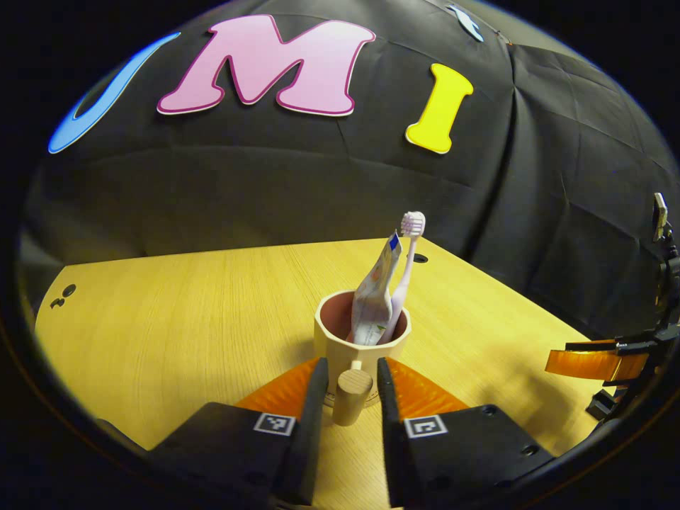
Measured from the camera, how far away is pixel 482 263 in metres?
0.644

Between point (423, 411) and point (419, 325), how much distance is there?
0.231 meters

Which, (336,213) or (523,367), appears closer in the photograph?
(523,367)

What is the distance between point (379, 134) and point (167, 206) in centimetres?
45.1

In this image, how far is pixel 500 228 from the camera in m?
0.577

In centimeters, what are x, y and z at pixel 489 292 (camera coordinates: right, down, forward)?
(30.0, 8.4, 38.2)

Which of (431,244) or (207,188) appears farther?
(431,244)

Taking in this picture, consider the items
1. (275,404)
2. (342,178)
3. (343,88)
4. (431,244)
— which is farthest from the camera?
(431,244)

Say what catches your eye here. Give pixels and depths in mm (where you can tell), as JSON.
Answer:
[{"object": "coaster", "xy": [329, 401]}, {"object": "desktop", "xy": [188, 333], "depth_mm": 227}, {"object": "cup", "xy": [336, 353], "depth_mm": 148}, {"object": "crumpled toothpaste", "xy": [375, 297]}]

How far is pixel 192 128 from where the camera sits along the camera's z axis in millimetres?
262

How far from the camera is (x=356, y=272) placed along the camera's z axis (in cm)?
41.8

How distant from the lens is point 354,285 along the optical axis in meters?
0.377

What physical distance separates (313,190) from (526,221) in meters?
0.624

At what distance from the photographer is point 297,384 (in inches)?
3.90

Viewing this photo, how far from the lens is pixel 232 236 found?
0.432 metres

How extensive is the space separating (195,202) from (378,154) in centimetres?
38.4

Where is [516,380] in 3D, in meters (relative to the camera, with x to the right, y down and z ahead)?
(0.222, 0.182, 0.180)

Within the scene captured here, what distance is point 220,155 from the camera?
319 mm
